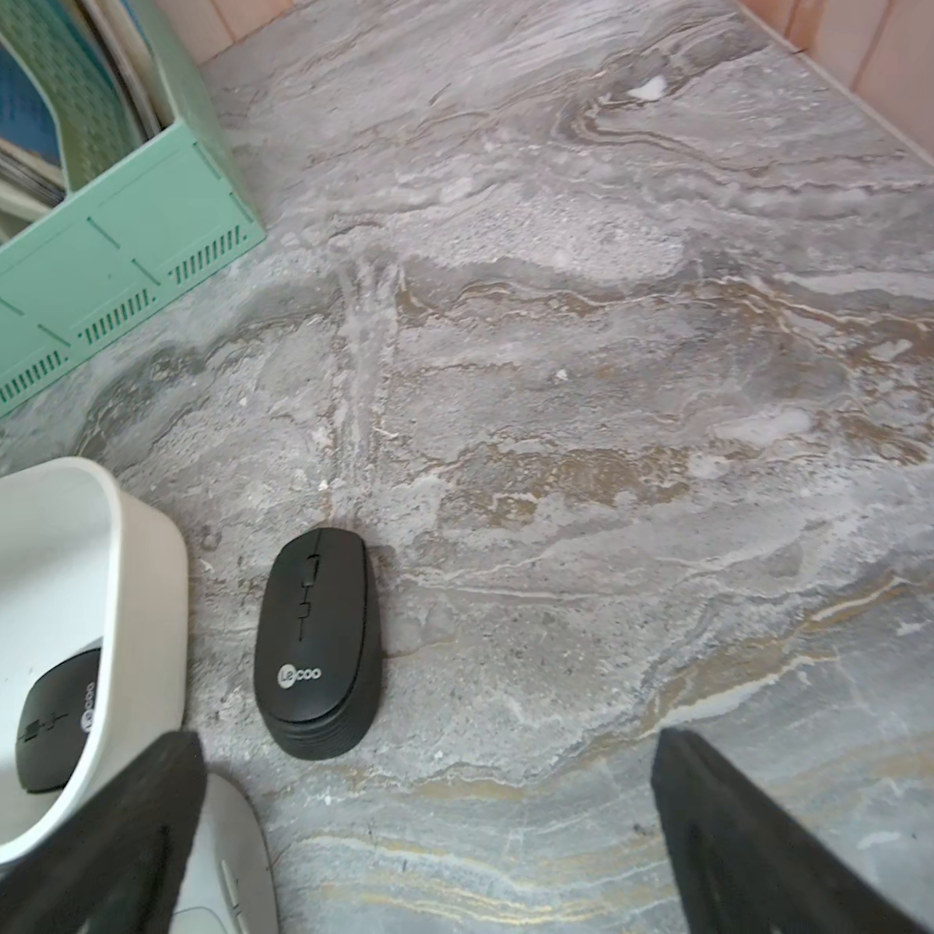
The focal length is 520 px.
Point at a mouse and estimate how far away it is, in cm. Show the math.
Location: (319, 608)
Opposite edges: (256, 643), (380, 643)
Size in pixels = 380 - 256 = 124 px
Actual size: about 6.0 cm
Distance from the camera = focal length * actual size / size in pixels = 520 * 6.0 / 124 = 25.2 cm
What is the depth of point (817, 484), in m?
0.23
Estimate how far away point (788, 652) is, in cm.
20.9
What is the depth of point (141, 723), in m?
0.23
